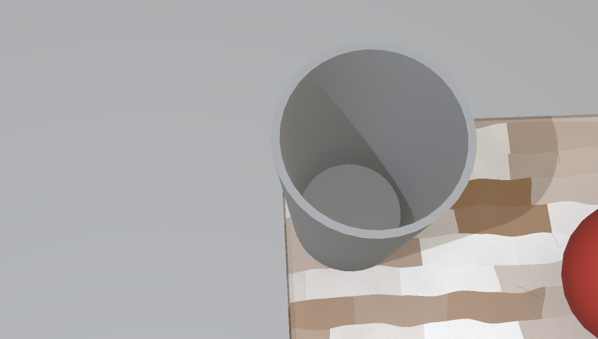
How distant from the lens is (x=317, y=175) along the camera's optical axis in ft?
1.702

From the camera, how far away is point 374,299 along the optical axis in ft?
1.667

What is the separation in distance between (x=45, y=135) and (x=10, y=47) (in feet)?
0.424

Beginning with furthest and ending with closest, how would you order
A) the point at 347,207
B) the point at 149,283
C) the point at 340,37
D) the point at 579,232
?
the point at 340,37
the point at 149,283
the point at 347,207
the point at 579,232

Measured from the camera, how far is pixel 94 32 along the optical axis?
1.512 metres

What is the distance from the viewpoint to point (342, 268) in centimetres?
50.0

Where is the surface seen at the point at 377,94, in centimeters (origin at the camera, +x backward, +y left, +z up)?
(-45.2, -3.1, 2.9)

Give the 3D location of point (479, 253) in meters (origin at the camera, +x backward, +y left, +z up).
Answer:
(-0.516, -0.080, -0.037)

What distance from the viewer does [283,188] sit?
41.5cm

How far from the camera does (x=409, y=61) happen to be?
16.57 inches

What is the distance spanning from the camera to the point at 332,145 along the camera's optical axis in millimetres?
496

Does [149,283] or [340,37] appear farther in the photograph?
[340,37]

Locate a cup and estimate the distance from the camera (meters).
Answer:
(370,151), 0.504 meters

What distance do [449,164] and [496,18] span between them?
1140 mm

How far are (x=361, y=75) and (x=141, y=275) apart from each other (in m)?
1.026

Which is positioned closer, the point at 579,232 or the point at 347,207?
the point at 579,232

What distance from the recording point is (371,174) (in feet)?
1.705

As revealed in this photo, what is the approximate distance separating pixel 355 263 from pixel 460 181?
3.49 inches
